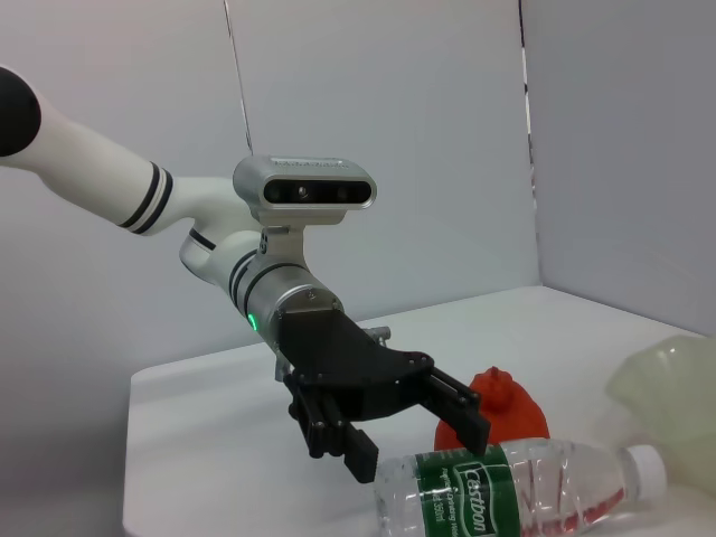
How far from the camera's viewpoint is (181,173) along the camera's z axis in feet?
2.774

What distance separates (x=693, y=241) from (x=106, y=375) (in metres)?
0.702

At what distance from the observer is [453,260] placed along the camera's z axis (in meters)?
0.979

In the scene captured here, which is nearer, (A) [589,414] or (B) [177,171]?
(A) [589,414]

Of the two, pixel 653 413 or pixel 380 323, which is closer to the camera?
pixel 653 413

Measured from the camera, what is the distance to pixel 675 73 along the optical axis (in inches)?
27.19

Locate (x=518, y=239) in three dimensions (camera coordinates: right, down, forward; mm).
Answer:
(226, -45, 1003)

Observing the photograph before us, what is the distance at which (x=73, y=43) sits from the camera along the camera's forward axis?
782mm

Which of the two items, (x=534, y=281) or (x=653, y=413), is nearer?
(x=653, y=413)

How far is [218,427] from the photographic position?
65.4 centimetres

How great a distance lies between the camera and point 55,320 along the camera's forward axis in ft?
2.709

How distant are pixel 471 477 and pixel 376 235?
0.563 metres

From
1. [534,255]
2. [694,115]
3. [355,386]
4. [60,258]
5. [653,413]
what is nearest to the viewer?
[355,386]

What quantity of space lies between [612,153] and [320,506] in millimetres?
550

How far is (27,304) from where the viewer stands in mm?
812

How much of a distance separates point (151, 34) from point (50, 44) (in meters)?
0.111

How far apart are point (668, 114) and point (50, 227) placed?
2.305 feet

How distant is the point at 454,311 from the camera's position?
94.2 cm

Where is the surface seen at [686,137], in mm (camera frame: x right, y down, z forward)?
(325, -135, 693)

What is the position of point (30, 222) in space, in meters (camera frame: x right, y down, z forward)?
(-0.392, -0.056, 0.800)

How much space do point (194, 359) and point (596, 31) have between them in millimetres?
632

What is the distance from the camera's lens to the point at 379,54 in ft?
2.904

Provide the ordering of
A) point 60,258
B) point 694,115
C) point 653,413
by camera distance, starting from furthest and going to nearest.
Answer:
point 60,258 → point 694,115 → point 653,413
